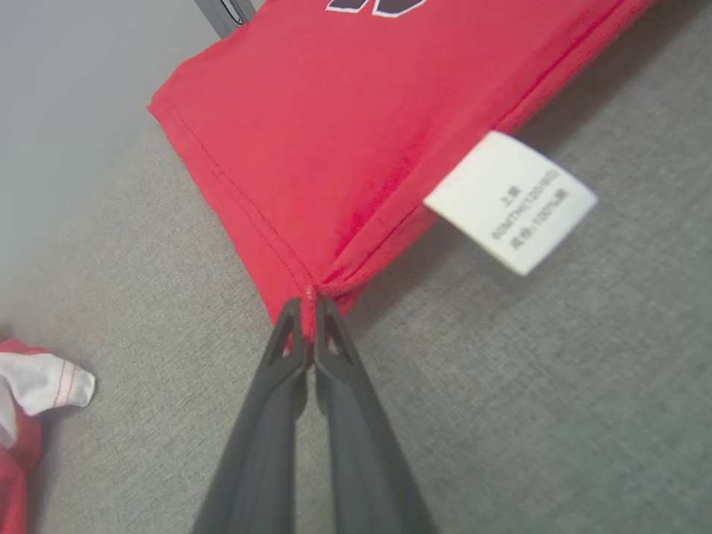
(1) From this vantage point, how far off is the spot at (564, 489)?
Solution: 0.097 m
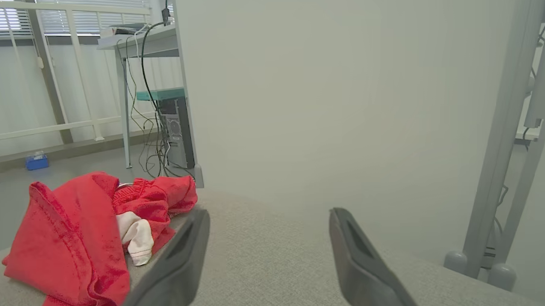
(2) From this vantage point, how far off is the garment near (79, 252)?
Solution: 0.309 m
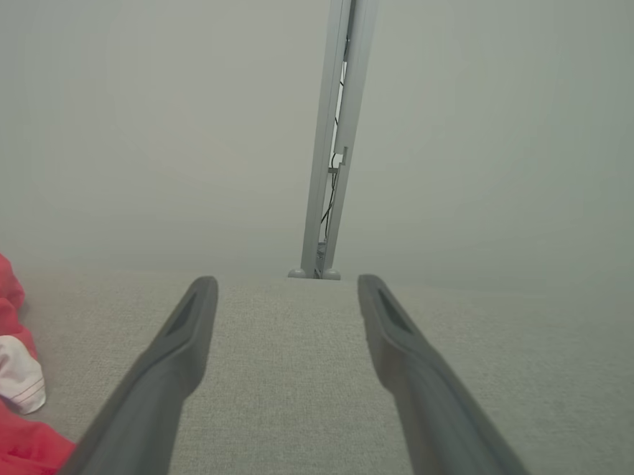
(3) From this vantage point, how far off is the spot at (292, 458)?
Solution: 0.210 m
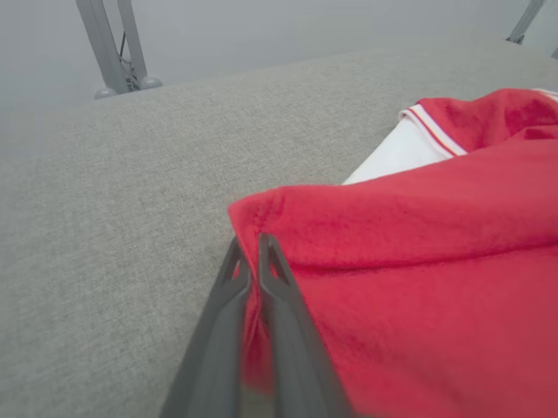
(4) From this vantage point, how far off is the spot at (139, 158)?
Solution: 0.163 m
